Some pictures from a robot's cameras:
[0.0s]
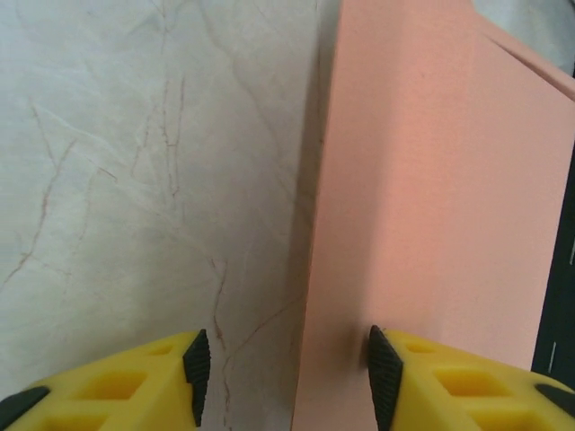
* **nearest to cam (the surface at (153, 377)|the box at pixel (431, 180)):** the surface at (153, 377)
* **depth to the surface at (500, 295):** 12.7 cm
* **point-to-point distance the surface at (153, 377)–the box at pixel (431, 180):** 8.1 cm
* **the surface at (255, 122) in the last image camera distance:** 10.8 cm
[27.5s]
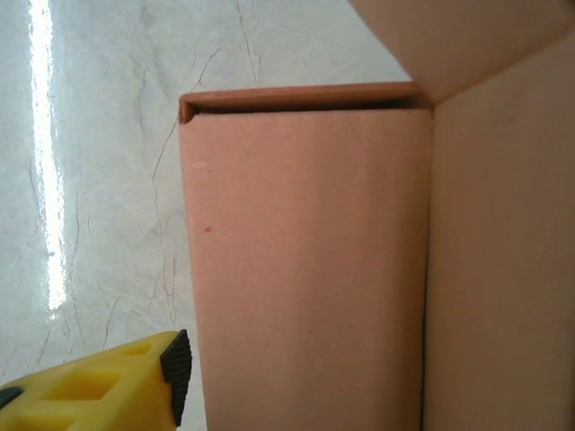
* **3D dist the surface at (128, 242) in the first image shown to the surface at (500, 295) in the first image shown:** 12.6 cm
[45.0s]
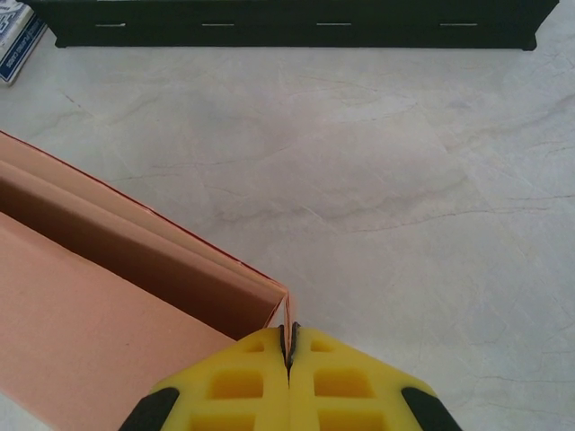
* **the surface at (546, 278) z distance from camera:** 19.0 cm
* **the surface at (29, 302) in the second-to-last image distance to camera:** 15.3 cm
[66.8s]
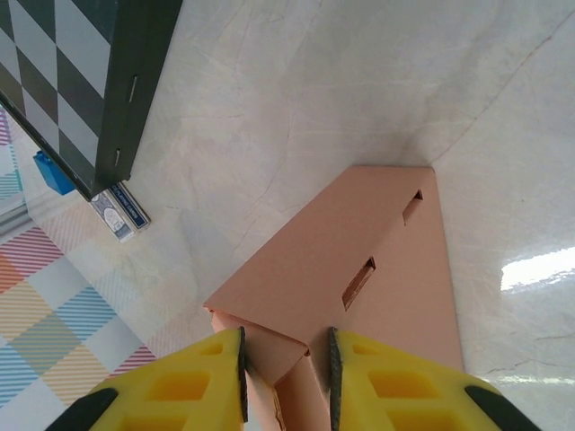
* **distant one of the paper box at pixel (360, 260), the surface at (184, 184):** the surface at (184, 184)
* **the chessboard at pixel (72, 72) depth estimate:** 20.2 cm
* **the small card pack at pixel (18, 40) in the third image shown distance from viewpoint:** 26.6 cm
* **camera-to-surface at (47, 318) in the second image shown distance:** 15.5 cm
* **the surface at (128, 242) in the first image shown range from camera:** 9.1 cm
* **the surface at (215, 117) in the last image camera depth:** 21.2 cm
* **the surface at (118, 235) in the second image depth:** 15.3 cm
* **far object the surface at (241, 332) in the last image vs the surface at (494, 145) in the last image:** the surface at (494, 145) in the last image
